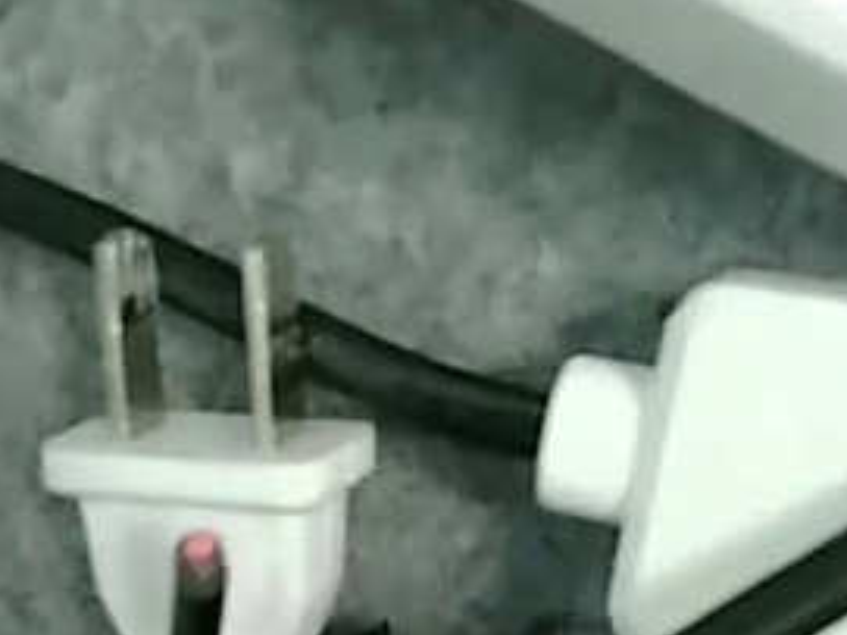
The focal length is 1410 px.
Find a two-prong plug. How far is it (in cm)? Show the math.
Pixel: (257, 480)
Edges: (77, 428), (346, 502)
Apparent span = sqrt((346 - 77)**2 + (502 - 428)**2) = 279 px
Physical span ~ 2.2 cm
Depth = focal length * physical span / apparent span = 1410 * 2.2 / 279 = 11.1 cm
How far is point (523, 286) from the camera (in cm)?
11.3
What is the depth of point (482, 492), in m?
0.12
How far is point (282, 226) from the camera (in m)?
0.12
